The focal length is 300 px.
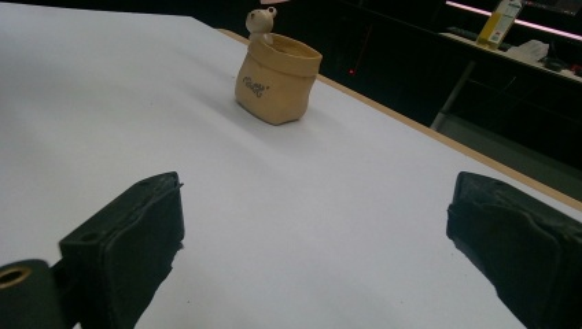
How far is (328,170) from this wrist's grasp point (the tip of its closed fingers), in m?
0.17

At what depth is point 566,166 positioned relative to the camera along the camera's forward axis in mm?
1351

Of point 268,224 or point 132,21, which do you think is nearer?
point 268,224

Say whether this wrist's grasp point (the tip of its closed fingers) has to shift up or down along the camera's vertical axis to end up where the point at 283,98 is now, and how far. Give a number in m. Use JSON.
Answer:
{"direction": "up", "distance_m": 0.075}

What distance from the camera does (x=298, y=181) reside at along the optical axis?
0.821ft

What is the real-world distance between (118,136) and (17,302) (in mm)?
219

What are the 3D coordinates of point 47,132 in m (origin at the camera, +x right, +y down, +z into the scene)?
(-0.183, -0.024, 0.222)

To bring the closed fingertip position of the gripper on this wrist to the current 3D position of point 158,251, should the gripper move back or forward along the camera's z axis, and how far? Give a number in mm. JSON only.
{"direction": "back", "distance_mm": 38}

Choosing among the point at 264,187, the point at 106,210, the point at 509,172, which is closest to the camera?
the point at 106,210

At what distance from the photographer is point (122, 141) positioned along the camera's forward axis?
0.23 meters

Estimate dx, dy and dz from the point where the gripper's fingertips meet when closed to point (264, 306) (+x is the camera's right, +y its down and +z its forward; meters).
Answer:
(-0.022, 0.067, 0.041)

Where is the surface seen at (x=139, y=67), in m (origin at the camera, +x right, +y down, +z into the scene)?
(-0.184, -0.118, 0.362)

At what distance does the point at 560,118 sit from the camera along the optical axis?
53.11 inches

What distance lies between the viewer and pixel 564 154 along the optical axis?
4.482 ft

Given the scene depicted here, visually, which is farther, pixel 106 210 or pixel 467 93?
pixel 467 93

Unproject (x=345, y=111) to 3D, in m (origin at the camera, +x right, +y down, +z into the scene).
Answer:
(0.076, -0.073, 0.413)

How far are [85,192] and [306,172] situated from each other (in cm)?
16.3

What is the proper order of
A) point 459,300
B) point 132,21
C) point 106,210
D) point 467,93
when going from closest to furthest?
point 106,210, point 459,300, point 132,21, point 467,93

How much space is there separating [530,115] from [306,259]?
1.69 m

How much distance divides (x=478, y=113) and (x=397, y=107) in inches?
15.90

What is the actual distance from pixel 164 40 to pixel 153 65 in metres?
0.12

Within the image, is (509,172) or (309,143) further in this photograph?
(509,172)

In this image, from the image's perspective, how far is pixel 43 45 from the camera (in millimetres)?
343

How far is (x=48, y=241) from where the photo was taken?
152mm

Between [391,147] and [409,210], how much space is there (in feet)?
0.39

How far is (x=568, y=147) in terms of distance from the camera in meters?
1.36

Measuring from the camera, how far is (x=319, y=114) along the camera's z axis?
38.0 cm
